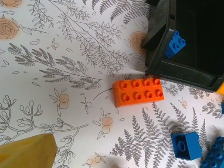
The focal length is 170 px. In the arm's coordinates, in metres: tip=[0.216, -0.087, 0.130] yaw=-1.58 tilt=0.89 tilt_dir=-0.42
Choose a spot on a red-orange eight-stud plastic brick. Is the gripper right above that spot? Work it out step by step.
Red-orange eight-stud plastic brick: at (139, 92)
Where the gripper would land: (94, 139)
Gap right in the picture ≈ 0.048 m
Gap up in the picture ≈ 0.056 m
Picture right, in the arm's axes = (cos(yaw), sin(yaw)) = (cos(-1.58), sin(-1.58)) = (-0.009, -1.000)
Picture up, in the arm's axes = (-sin(yaw), cos(yaw)) = (1.000, -0.009)
Move = gap right × picture right + gap up × picture up = 0.048 × (-0.009, -1.000) + 0.056 × (1.000, -0.009) = (0.056, -0.049) m
Target = tip + move = (0.216, -0.087) + (0.056, -0.049) = (0.272, -0.136) m
Distance to move = √(0.056² + (-0.049)²) = 0.074 m
Lined up (within 0.02 m)? 0.074 ≥ 0.02, so no
